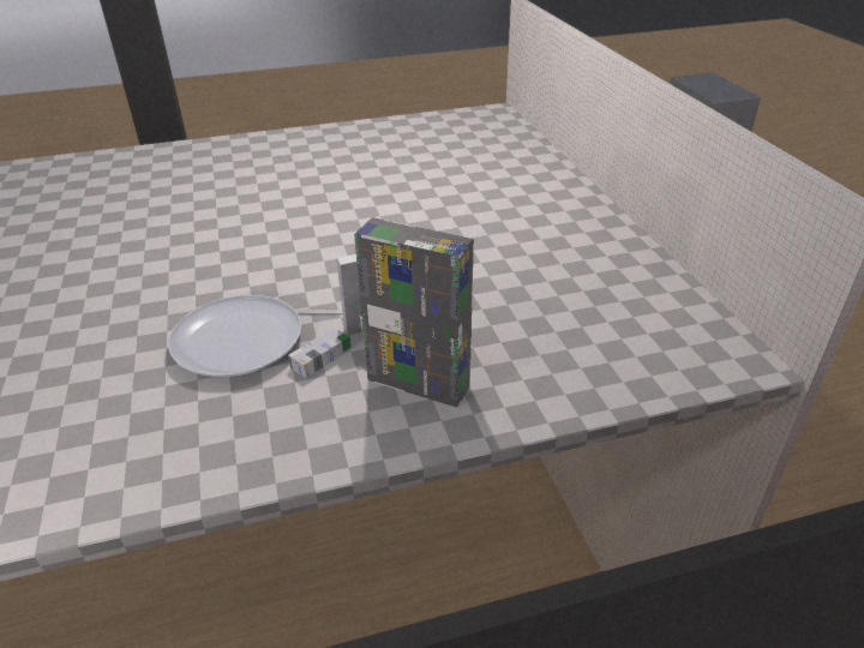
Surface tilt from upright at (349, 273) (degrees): 0
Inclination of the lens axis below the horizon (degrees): 37
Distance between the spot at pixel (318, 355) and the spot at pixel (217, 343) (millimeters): 169
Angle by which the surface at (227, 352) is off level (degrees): 0
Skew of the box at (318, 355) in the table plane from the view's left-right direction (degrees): 48
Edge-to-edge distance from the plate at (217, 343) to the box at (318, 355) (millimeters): 11
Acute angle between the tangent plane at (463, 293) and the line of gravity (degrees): 0
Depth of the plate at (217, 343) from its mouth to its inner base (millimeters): 16
